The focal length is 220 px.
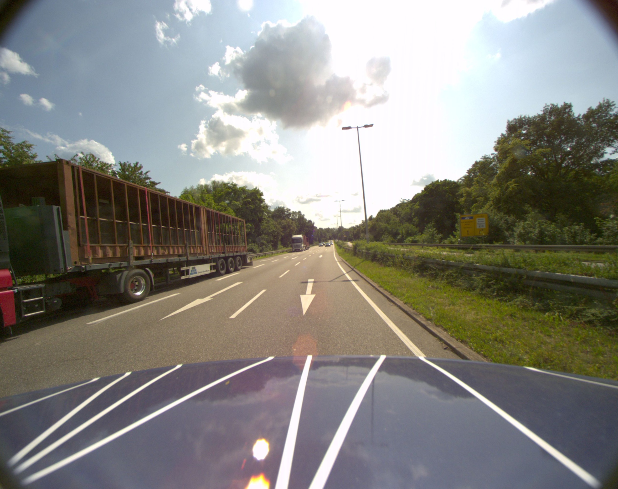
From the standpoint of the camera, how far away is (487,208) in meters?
27.1

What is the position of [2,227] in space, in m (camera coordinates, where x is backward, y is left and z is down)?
(-4.17, 5.92, -0.38)

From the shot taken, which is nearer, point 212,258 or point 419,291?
point 419,291

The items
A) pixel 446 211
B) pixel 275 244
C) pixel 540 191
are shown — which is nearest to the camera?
pixel 540 191

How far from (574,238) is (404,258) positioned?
53.2 feet

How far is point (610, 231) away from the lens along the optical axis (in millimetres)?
14292

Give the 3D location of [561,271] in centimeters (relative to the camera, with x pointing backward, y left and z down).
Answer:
(-399, -462, 45)

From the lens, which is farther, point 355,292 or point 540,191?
point 540,191

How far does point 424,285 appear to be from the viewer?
6783mm

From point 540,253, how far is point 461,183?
4981 cm

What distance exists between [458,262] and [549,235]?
16635 millimetres

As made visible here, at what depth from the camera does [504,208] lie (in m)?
24.6

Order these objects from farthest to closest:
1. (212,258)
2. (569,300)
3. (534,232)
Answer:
(534,232)
(212,258)
(569,300)

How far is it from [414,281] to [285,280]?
562cm

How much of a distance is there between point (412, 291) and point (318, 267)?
9577mm

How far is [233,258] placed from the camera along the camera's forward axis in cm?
1572

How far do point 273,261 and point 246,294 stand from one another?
53.1 ft

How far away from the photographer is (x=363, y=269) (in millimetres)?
11641

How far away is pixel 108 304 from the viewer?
25.5ft

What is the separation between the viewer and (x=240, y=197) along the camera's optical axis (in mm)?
40087

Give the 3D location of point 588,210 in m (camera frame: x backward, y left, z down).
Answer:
(-22.29, -28.60, -3.68)

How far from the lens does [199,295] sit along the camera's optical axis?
8.02 meters
